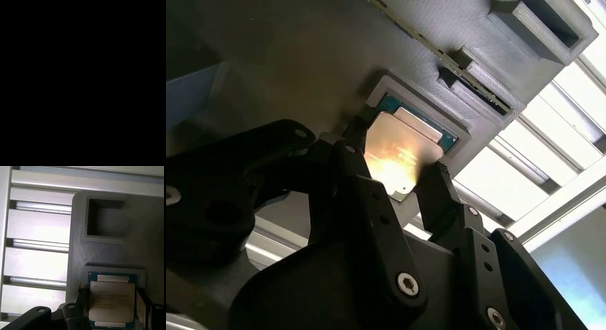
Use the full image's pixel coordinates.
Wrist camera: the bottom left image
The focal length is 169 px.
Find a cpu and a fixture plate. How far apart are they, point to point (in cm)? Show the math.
Cpu: pixel (112, 302), depth: about 15.6 cm
Fixture plate: pixel (154, 237), depth: about 16.6 cm
Difference in the image plane: about 7.4 cm
Depth difference = 16.6 - 15.6 = 1.0 cm
Total distance = sqrt(difference in the image plane^2 + depth difference^2) = sqrt(7.4^2 + 1.0^2) = 7.5 cm
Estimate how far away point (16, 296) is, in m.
0.177
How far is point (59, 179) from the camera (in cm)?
17.1
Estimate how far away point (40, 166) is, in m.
0.173
